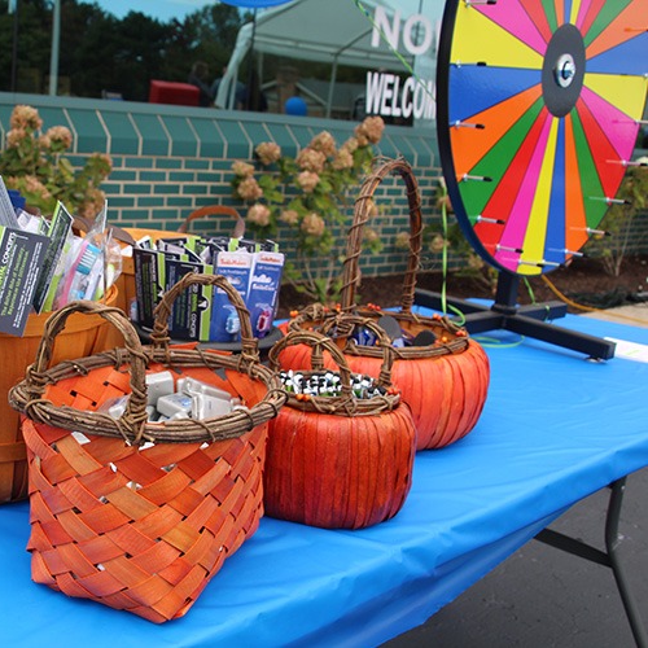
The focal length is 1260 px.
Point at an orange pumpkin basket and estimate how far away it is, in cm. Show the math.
Location: (139, 467)
Opposite edges: (115, 607), (183, 277)
Size in pixels = √((183 - 115)² + (607 - 277)²) = 337 px
Real size ≈ 28.8 cm
Depth = focal length × real size / size in pixels = 1260 × 28.8 / 337 = 107.7 cm
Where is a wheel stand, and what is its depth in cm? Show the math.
Location: (519, 318)
Opposite edges: (417, 289), (612, 346)
Size in pixels = √((612 - 417)² + (346 - 289)²) = 203 px
Real size ≈ 34.2 cm
Depth = focal length × real size / size in pixels = 1260 × 34.2 / 203 = 212.3 cm
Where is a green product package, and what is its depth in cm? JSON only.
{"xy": [8, 280], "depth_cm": 114.7}
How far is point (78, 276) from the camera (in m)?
1.240
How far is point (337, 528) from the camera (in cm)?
125.7
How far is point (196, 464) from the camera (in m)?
1.074
